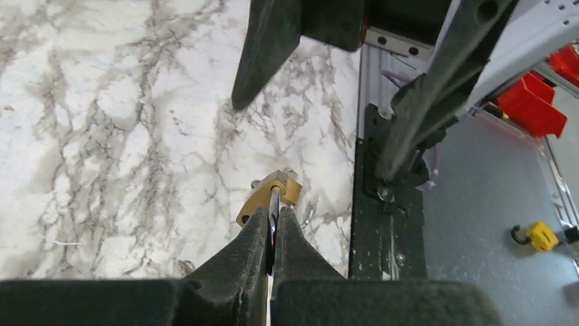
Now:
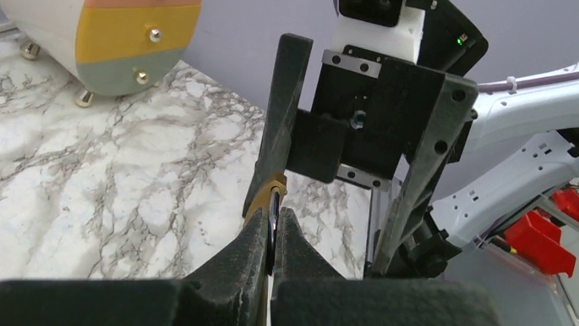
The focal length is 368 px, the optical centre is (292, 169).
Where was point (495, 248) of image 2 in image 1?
[488, 115]
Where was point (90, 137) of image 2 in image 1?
[18, 19]
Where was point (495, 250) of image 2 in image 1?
[488, 117]
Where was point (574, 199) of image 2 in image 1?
[570, 58]
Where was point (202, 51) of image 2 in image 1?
out of view
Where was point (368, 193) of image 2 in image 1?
[356, 65]
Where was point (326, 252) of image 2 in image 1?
[315, 132]
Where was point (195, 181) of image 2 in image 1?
[160, 64]
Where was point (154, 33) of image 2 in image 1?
out of view
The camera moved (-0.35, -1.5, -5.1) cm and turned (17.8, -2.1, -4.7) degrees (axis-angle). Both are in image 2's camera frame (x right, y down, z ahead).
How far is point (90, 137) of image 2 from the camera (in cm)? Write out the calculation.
In image 1: (18, 19)
Lens distortion: small
With the camera's turn undone = (18, 19) rotated by (-17.8, 2.1, 4.7) degrees = (66, 124)
Shift in x = 66 − 90 = -24 px
Pixels from centre = 66 − 292 = -226 px
Depth = (focal length × move right − pixels from centre × move ahead) / shift = (368 × (-0.35) − (-226) × (-5.1)) / (-24) = (-128.8 − 1152.6) / (-24) = -1281.4 / (-24) = 53.4 cm
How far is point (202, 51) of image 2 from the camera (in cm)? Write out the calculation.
In image 1: out of view, so can't triangulate
Estimated depth ≈ 81.2 cm
